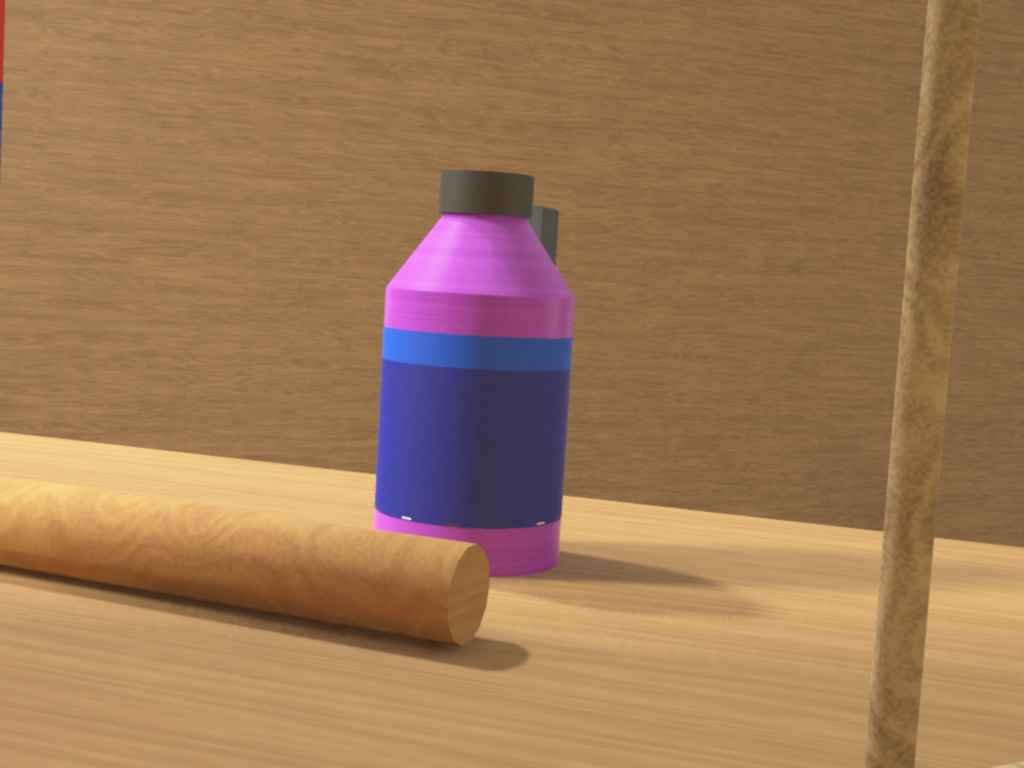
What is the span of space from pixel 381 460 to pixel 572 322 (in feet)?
0.244

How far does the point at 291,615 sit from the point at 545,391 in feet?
0.360

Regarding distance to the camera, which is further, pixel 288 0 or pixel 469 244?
pixel 288 0

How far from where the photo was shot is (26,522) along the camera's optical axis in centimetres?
36.5

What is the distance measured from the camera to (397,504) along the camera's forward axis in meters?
0.411

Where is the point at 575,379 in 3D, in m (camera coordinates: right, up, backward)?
(0.193, 0.014, -4.061)

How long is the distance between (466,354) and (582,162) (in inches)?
144.37

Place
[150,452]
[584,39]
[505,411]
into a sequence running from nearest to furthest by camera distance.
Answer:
[505,411] → [150,452] → [584,39]

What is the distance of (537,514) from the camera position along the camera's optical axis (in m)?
0.412

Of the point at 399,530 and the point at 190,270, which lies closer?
the point at 399,530

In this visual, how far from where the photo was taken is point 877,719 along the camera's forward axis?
0.690ft

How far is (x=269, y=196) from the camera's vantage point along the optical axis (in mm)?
3687

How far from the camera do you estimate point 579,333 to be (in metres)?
4.051

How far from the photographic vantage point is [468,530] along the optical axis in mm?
403

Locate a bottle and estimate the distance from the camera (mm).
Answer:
(477, 380), 399 mm

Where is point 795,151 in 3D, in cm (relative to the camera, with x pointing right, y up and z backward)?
(90.2, 74.0, -424.9)

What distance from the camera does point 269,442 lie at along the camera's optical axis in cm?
375.4

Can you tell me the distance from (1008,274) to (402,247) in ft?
7.072
